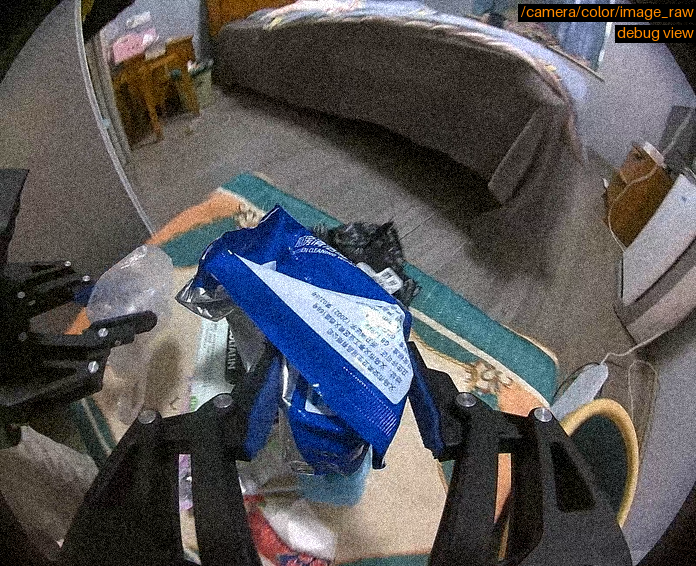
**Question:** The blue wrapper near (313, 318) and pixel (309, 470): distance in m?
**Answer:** Somewhere around 0.072 m.

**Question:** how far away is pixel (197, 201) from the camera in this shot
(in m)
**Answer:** It's 0.682 m away.

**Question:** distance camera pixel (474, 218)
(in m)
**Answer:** I'd estimate 0.700 m.

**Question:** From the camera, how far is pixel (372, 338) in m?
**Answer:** Looks like 0.102 m.

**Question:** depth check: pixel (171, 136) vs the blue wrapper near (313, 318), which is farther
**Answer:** Pixel (171, 136) sits farther back.

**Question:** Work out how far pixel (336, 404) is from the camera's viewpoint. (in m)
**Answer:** Estimated at 0.087 m.

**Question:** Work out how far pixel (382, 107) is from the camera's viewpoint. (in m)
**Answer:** Roughly 0.681 m from the viewpoint.

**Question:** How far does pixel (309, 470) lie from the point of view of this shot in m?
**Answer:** About 0.102 m from the camera.

